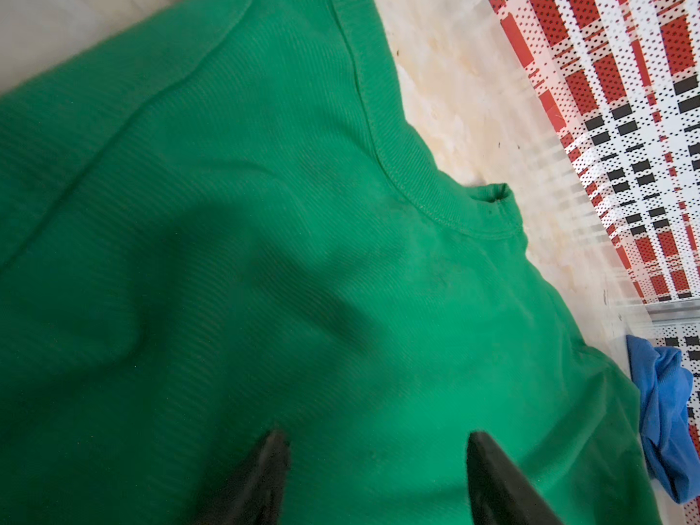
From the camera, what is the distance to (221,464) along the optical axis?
3.49 inches

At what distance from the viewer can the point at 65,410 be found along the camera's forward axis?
0.075m

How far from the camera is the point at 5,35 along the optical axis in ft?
0.269

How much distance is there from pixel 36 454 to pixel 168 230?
5.2cm

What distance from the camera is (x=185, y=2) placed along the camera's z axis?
0.347 feet

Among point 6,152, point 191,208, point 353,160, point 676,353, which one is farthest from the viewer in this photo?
point 676,353

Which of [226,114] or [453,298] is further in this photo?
[453,298]

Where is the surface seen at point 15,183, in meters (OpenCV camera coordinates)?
(-0.070, -0.015, 0.074)

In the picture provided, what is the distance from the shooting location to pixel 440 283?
6.16 inches

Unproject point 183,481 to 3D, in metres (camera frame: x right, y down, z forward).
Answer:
(-0.040, 0.050, 0.082)

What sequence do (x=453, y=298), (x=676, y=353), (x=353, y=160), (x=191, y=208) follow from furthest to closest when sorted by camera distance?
1. (x=676, y=353)
2. (x=453, y=298)
3. (x=353, y=160)
4. (x=191, y=208)

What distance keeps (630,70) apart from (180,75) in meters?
0.550

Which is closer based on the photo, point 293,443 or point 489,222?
point 293,443

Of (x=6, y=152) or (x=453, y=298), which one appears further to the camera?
(x=453, y=298)

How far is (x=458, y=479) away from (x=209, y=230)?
0.461ft

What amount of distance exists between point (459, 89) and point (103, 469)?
274mm

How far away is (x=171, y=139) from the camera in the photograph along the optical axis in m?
0.095

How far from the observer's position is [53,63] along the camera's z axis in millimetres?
86

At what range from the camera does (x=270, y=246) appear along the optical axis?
10.7 centimetres

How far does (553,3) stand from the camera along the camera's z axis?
0.378 m

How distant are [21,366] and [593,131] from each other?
0.642 m

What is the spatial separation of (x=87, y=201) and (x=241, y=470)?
70mm

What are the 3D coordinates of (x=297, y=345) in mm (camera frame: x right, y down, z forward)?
(-17, 25, 108)
